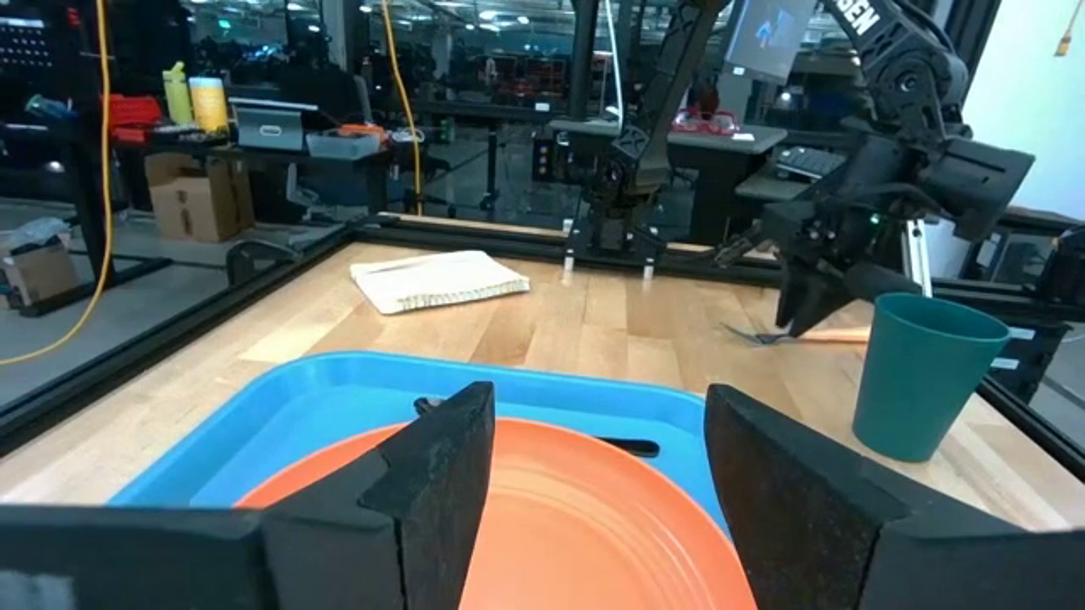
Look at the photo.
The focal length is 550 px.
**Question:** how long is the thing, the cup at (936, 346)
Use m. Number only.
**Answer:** 0.124

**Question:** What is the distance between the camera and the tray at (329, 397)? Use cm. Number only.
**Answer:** 41.9

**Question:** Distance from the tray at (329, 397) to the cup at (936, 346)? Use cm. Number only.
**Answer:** 43.7

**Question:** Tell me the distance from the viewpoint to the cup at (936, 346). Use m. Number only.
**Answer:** 0.371

